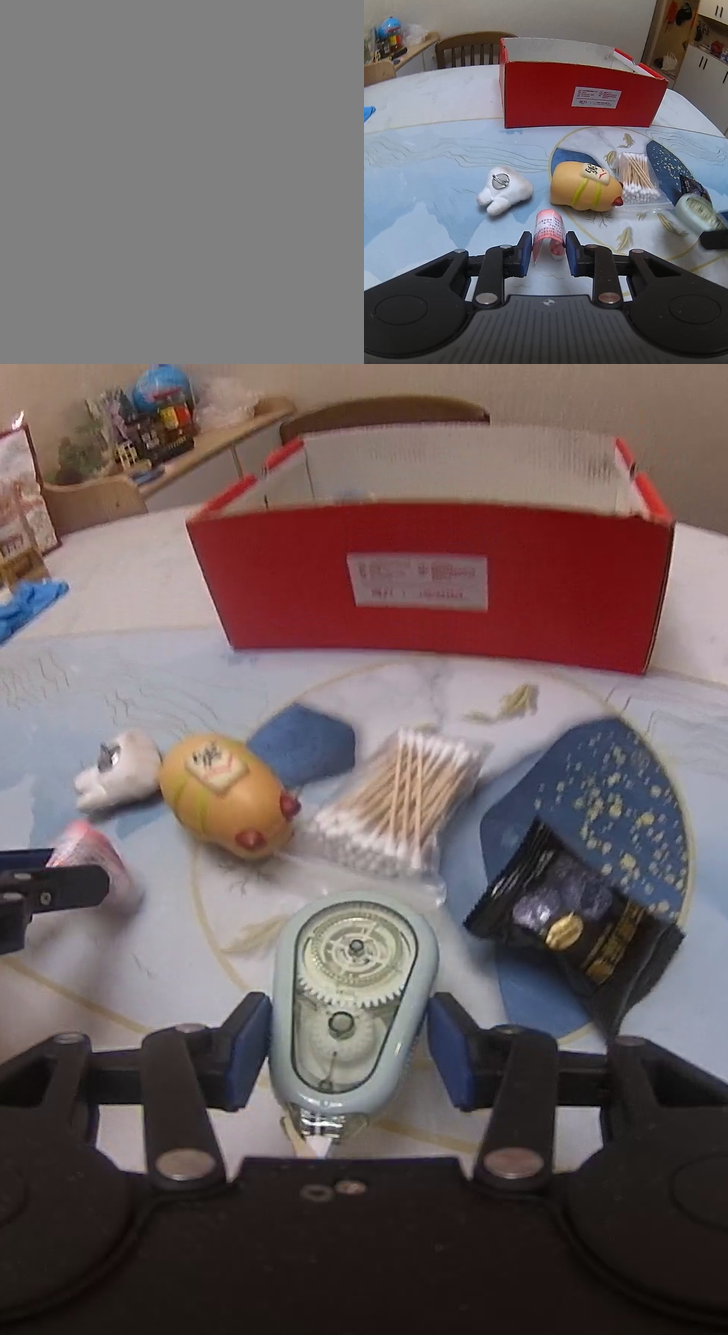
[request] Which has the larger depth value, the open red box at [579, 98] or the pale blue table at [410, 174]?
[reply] open red box
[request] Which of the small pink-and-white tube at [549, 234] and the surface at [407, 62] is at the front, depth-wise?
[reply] small pink-and-white tube at [549, 234]
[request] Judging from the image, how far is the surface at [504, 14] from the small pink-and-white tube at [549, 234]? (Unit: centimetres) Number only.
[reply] 122.1
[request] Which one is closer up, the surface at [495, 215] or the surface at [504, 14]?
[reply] surface at [495, 215]
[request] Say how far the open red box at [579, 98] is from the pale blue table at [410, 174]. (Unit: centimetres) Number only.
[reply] 26.4
